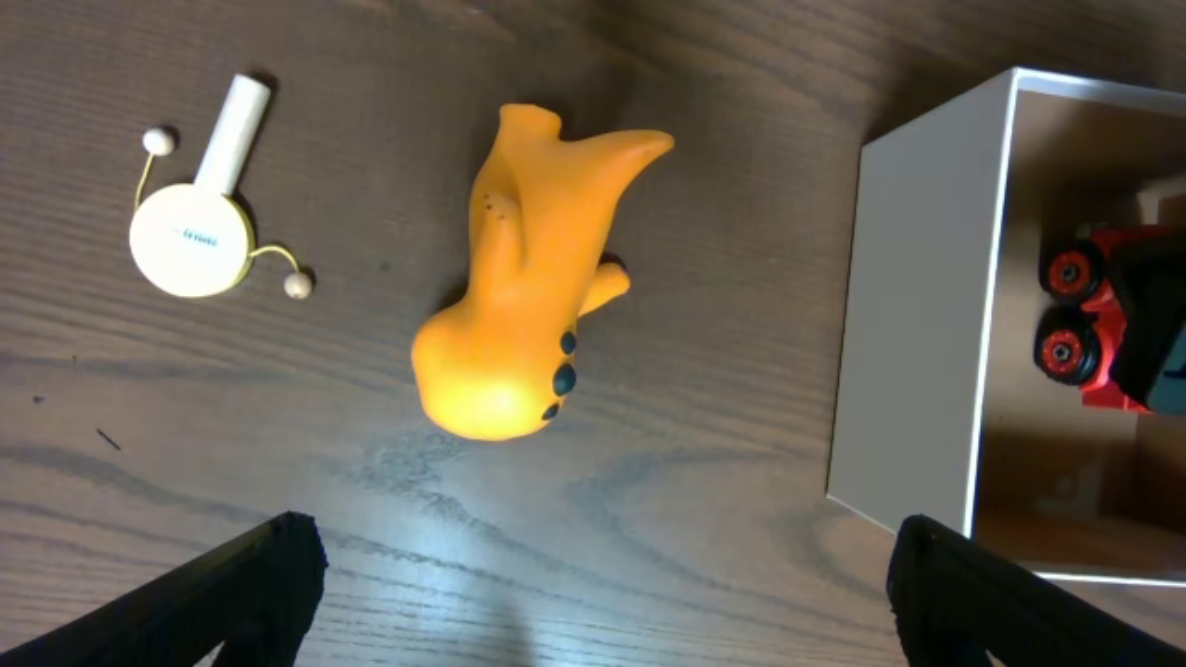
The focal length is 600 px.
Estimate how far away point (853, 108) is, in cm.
31.7
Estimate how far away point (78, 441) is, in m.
0.27
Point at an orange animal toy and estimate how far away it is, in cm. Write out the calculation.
Position in the image: (495, 343)
Edge pixels: (475, 438), (586, 140)
Apparent size = sqrt((586 - 475)**2 + (438 - 140)**2) = 318 px
Real size ~ 13.0 cm
Distance from the camera = focal length * real size / apparent size = 600 * 13.0 / 318 = 24.5 cm
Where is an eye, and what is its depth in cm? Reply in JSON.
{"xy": [566, 373], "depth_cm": 24.3}
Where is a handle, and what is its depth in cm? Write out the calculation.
Position in the image: (236, 126)
Edge pixels: (212, 190), (253, 81)
Apparent size = sqrt((253 - 212)**2 + (190 - 81)**2) = 116 px
Real size ~ 5.2 cm
Distance from the camera = focal length * real size / apparent size = 600 * 5.2 / 116 = 26.9 cm
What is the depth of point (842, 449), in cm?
31.2
